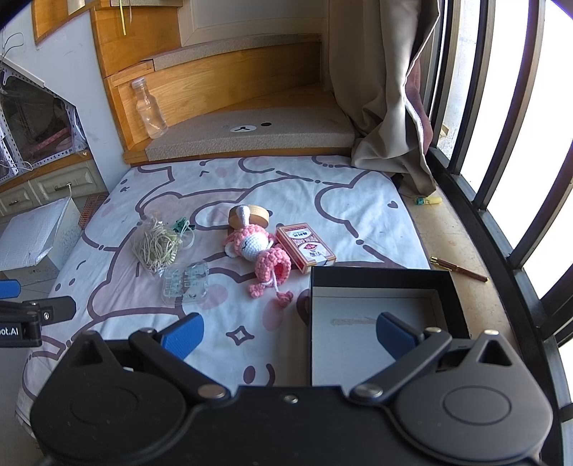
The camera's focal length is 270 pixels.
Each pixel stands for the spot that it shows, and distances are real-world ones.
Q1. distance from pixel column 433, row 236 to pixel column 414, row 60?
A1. 38.2 cm.

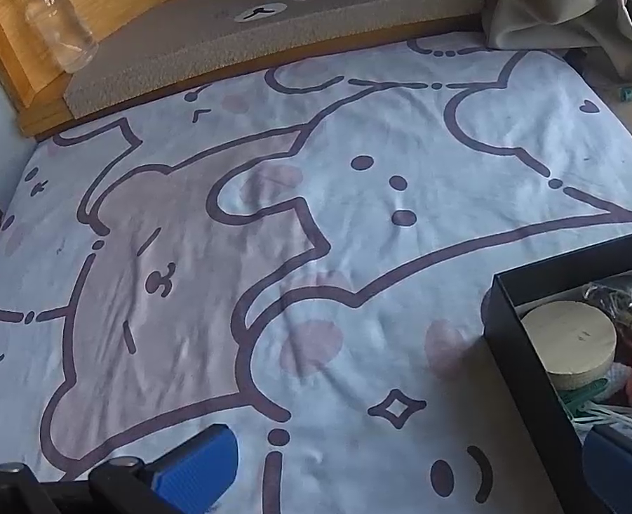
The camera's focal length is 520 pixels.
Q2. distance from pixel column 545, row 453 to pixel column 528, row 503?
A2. 3.2 cm.

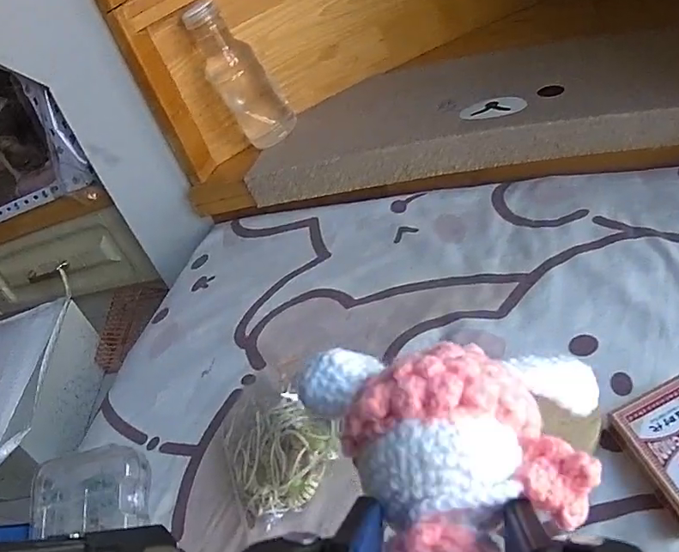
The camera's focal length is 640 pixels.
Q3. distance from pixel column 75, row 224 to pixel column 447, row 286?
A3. 61.7 cm.

